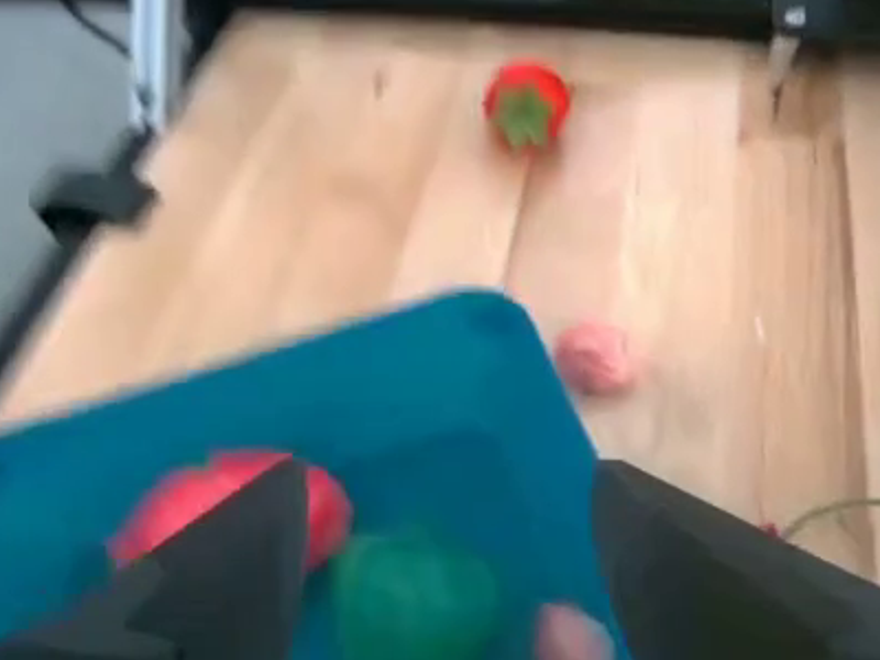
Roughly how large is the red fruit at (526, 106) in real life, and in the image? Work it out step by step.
Real size ≈ 3.8 cm
Opposite edges: (526, 62), (526, 148)
Apparent size = 148 - 62 = 86 px
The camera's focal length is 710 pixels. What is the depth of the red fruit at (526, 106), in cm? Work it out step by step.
Depth = focal length × real size / apparent size = 710 × 3.8 / 86 = 31.4 cm
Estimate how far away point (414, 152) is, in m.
0.352
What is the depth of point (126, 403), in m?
0.221
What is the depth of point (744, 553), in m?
0.073
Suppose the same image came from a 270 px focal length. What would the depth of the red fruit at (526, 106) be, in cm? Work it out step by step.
Depth = focal length × real size / apparent size = 270 × 3.8 / 86 = 11.9 cm
